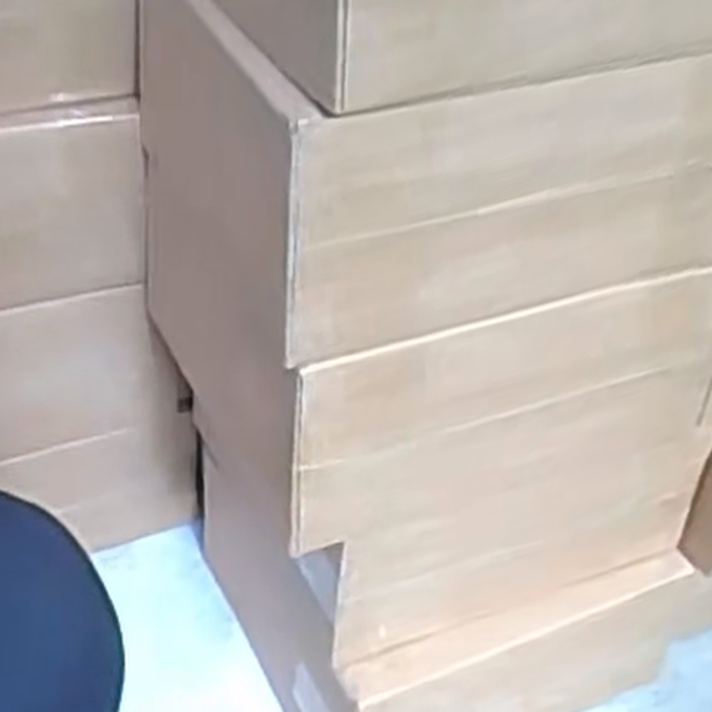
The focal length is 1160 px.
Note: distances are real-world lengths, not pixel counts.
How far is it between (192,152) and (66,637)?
343mm

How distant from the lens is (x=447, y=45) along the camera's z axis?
17.33 inches

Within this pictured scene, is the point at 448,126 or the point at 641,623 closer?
the point at 448,126

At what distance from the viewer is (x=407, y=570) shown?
657 mm

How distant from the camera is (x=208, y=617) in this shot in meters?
0.856

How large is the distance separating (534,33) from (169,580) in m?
0.532

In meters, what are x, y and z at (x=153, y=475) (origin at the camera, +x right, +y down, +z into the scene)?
(-0.147, 0.086, 0.853)

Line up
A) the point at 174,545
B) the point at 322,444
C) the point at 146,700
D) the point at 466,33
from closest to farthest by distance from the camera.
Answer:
the point at 466,33 → the point at 322,444 → the point at 146,700 → the point at 174,545

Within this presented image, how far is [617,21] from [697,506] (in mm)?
395

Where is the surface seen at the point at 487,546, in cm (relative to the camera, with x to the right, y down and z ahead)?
(7.6, 10.9, 67.4)

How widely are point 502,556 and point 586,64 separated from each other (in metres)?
0.321

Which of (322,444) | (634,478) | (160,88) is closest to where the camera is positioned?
(322,444)

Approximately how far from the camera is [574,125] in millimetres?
494

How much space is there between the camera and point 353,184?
46.8cm

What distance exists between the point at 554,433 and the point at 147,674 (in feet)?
1.093

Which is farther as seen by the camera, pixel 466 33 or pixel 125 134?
pixel 125 134

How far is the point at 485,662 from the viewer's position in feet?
2.373

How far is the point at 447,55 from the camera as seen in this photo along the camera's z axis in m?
0.444

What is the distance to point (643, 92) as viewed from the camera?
50.0 centimetres

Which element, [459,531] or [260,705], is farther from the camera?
[260,705]

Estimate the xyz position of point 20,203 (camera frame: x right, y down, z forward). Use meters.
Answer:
(-0.190, -0.086, 0.653)

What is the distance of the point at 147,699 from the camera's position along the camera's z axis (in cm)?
77.1

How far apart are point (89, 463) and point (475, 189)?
0.428 m
